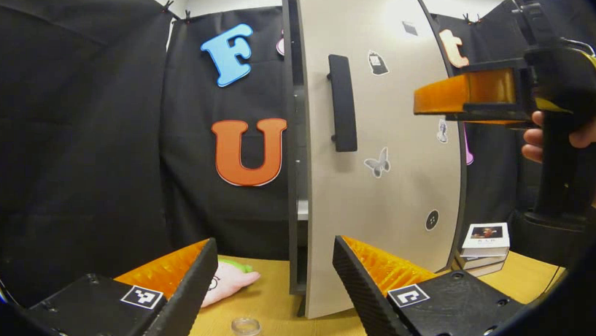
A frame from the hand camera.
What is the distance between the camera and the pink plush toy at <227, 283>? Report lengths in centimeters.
51.6 cm
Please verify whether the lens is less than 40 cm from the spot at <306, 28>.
yep
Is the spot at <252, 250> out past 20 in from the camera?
yep
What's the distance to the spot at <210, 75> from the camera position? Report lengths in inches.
32.6 in
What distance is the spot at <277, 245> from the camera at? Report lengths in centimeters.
80.2 cm
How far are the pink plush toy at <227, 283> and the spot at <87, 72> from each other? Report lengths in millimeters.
848 mm
